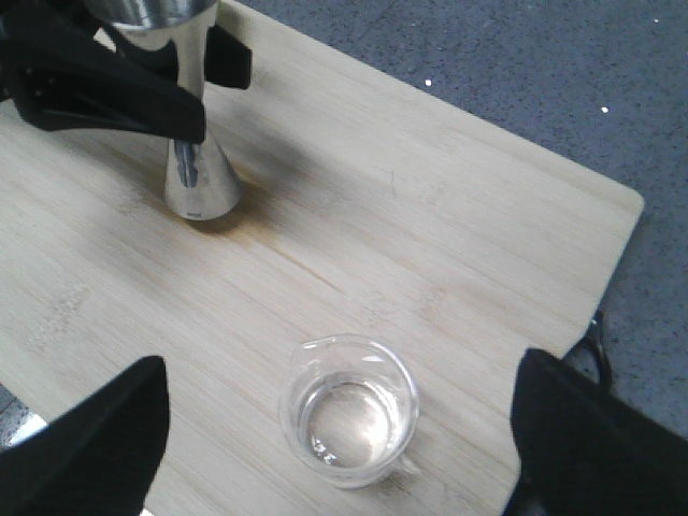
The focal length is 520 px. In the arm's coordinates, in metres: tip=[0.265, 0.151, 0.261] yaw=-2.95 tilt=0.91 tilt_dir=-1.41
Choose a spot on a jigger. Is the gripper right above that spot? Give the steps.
Jigger: at (201, 182)
Where the gripper would land: (340, 480)
Error right in the image: about -0.068 m
Error up in the image: about 0.132 m
Image right, in the arm's axes = (cos(yaw), sin(yaw)) = (cos(-2.95), sin(-2.95)) = (-0.982, -0.190)
Image up, in the arm's axes = (-sin(yaw), cos(yaw)) = (0.190, -0.982)
Move = error right * image right + error up * image up = -0.068 * (-0.982, -0.190) + 0.132 * (0.190, -0.982) = (0.092, -0.117) m
Goal = tip + move = (0.265, 0.151) + (0.092, -0.117) = (0.357, 0.034) m
Length of the move = sqrt(0.092^2 + (-0.117)^2) = 0.149 m
Lined up (within 0.02 m)? 0.149 >= 0.02, so no
